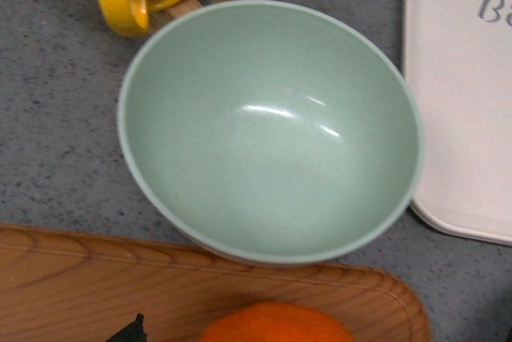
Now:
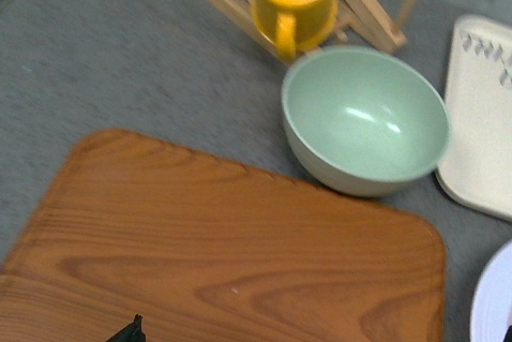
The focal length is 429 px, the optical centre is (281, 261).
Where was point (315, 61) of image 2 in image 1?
[177, 30]
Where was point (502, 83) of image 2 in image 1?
[482, 14]
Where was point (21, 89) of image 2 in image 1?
out of view
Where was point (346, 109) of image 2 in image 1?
[249, 104]
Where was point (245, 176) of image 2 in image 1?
[88, 259]
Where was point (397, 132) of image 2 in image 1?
[338, 134]
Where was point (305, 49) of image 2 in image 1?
[169, 6]
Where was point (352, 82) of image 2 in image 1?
[252, 57]
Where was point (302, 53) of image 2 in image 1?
[165, 12]
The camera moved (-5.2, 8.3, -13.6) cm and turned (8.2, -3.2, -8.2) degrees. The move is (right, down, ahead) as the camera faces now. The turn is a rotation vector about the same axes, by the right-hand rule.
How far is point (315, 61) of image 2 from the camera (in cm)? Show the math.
Same point in image 1: (177, 30)
Lens distortion: small
Without the rotation = (177, 30) rotated by (-8.2, 3.2, 8.2) degrees = (235, 96)
Shift in x = 235 - 315 = -80 px
Pixels from centre = 235 - 281 = -46 px
Depth = (focal length * move right - pixels from centre * move ahead) / shift = (429 * (-5.2) - (-46) * (-13.6)) / (-80) = (-2230.8 - 625.6) / (-80) = -2856.4 / (-80) = 35.7 cm
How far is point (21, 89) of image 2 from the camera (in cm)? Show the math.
Same point in image 1: out of view, so can't triangulate
Depth by eye ≈ 35.5 cm
